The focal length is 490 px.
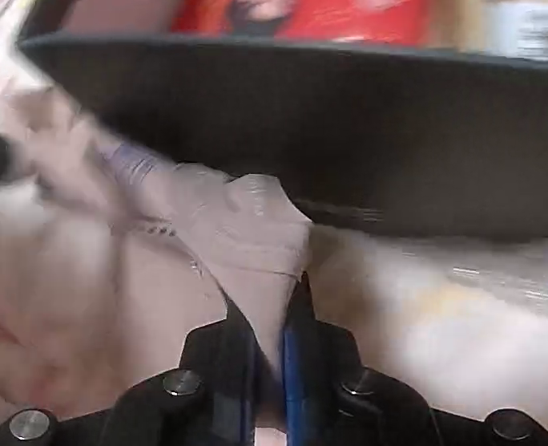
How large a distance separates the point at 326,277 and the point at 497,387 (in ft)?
0.221

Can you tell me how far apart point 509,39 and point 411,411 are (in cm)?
12.1

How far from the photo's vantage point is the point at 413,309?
15.4 centimetres

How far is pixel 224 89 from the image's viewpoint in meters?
0.109

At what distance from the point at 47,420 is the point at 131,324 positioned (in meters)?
0.114

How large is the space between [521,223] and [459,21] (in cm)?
6.8

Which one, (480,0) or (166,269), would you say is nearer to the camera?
(480,0)

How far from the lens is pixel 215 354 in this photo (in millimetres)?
92

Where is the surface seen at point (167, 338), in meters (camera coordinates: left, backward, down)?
(0.038, -0.174, 0.042)

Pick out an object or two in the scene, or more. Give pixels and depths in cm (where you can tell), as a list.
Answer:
- pale pink cloth (242, 225)
- black open-topped box (433, 153): 11.1 cm

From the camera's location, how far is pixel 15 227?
0.713ft

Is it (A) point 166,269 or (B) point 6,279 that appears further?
(B) point 6,279

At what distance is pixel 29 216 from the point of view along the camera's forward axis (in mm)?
216

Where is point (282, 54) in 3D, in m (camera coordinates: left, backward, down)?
(-0.002, -0.091, -0.032)

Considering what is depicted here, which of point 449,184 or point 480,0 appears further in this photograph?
point 480,0

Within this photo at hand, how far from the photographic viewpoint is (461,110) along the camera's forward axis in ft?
0.301

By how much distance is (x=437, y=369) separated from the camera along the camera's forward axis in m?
0.144

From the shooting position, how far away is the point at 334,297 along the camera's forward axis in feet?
0.534
